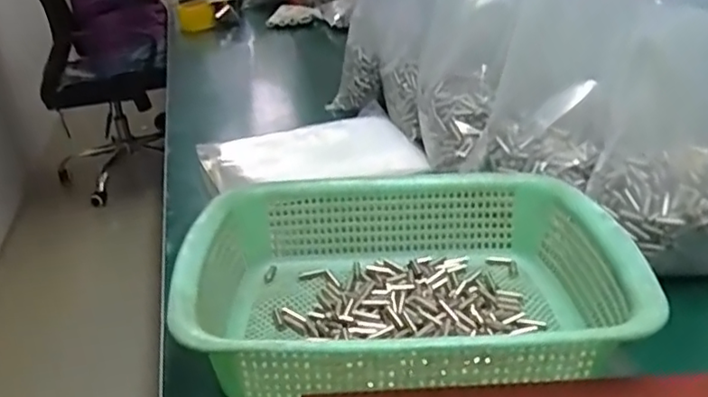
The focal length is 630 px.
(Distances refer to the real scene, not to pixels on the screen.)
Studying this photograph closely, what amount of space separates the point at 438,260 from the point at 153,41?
1.891m

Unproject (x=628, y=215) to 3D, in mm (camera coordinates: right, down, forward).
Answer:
(216, 13, 500)

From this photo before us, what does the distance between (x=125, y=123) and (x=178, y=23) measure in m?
1.232

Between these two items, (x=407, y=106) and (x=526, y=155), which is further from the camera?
(x=407, y=106)

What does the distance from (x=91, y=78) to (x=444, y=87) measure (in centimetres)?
171.9

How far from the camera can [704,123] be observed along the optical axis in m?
0.487

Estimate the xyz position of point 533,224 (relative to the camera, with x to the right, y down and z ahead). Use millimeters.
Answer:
(150, 22, 530)

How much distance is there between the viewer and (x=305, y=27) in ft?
4.754

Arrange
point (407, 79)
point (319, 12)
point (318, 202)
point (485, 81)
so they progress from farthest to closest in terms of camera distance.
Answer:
point (319, 12)
point (407, 79)
point (485, 81)
point (318, 202)

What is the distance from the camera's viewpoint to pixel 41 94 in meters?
2.012

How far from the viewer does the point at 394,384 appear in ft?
1.213

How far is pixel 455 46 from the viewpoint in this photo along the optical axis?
72.6 centimetres

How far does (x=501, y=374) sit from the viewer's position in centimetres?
36.9

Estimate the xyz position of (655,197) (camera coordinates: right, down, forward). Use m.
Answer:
(0.231, -0.001, 0.489)

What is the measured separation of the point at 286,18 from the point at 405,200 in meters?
0.988

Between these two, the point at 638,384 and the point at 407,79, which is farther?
the point at 407,79

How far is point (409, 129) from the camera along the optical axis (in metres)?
0.801

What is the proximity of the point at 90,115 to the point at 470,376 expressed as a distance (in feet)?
7.175

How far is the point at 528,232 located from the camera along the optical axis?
1.749 ft

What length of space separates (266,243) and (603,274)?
0.266 m

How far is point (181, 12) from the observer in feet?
4.427

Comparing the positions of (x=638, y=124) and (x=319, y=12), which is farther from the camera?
(x=319, y=12)

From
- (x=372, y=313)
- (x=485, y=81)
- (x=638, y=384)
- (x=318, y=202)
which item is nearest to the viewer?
(x=638, y=384)
